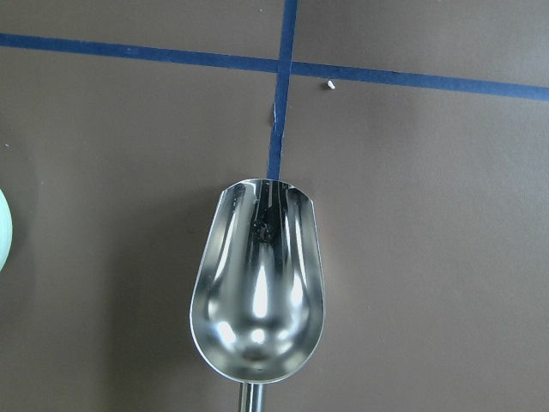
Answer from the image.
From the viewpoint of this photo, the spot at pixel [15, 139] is 31.6 cm away.
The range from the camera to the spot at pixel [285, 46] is 31.1 cm.
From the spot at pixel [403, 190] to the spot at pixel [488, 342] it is 14.7 cm.
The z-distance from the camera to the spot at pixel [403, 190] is 31.9 cm.
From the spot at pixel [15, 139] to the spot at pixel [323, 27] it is 26.1 cm.
